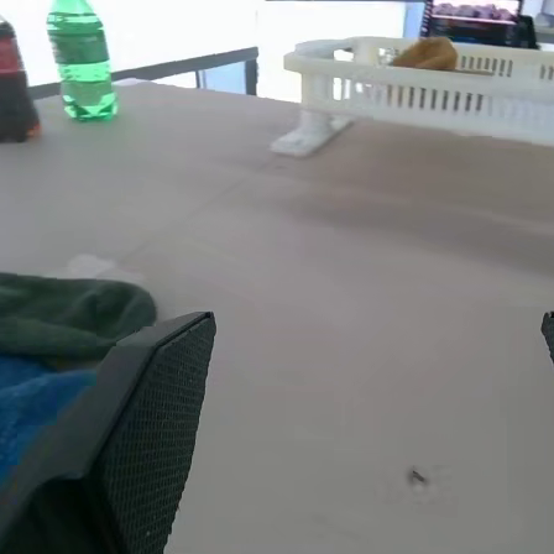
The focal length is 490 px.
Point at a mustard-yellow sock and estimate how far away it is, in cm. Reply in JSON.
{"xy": [430, 51], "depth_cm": 52.3}
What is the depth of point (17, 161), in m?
0.471
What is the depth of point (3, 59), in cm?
47.5
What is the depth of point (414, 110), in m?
0.413
